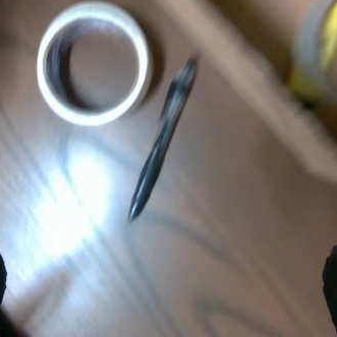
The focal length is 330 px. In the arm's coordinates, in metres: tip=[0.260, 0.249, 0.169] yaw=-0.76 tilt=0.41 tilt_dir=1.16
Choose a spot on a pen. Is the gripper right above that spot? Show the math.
Pen: pixel (163, 141)
Where the gripper would land: (193, 185)
Gap right in the image ≈ -0.026 m
Gap up in the image ≈ 0.037 m
Image right, in the arm's axes = (cos(yaw), sin(yaw)) = (cos(-0.76), sin(-0.76)) = (0.725, -0.689)
Image up, in the arm's axes = (-sin(yaw), cos(yaw)) = (0.689, 0.725)
Move = gap right * image right + gap up * image up = -0.026 * (0.725, -0.689) + 0.037 * (0.689, 0.725) = (0.007, 0.045) m
New position = tip + move = (0.260, 0.249) + (0.007, 0.045) = (0.267, 0.294) m
Distance to move = sqrt(0.007^2 + 0.045^2) = 0.046 m
Lined up (within 0.02 m)? 0.046 >= 0.02, so no
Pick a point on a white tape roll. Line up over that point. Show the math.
White tape roll: pixel (92, 62)
Where the gripper would land: (193, 185)
Gap right in the image ≈ -0.087 m
Gap up in the image ≈ 0.103 m
Image right, in the arm's axes = (cos(yaw), sin(yaw)) = (cos(-0.76), sin(-0.76)) = (0.725, -0.689)
Image up, in the arm's axes = (-sin(yaw), cos(yaw)) = (0.689, 0.725)
Move = gap right * image right + gap up * image up = -0.087 * (0.725, -0.689) + 0.103 * (0.689, 0.725) = (0.008, 0.135) m
New position = tip + move = (0.260, 0.249) + (0.008, 0.135) = (0.268, 0.384) m
Distance to move = sqrt(0.008^2 + 0.135^2) = 0.135 m
Lined up to begin with (within 0.02 m)? 0.135 >= 0.02, so no
